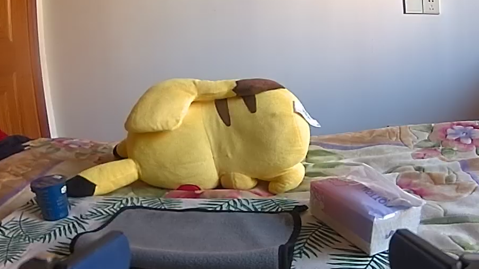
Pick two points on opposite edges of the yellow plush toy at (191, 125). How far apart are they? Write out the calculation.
Actual size ≈ 21.0 cm
Endpoints: (191, 79), (193, 184)
Size in the image = √((193 - 191)² + (184 - 79)²) = 105 px
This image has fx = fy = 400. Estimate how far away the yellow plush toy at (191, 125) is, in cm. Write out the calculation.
Distance from the camera = focal length × actual size / size in the image = 400 × 21.0 / 105 = 80.0 cm
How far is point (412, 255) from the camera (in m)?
0.10
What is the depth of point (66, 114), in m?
1.92
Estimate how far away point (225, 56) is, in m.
1.73
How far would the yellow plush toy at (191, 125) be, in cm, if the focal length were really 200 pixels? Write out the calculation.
Distance from the camera = focal length × actual size / size in the image = 200 × 21.0 / 105 = 40.0 cm
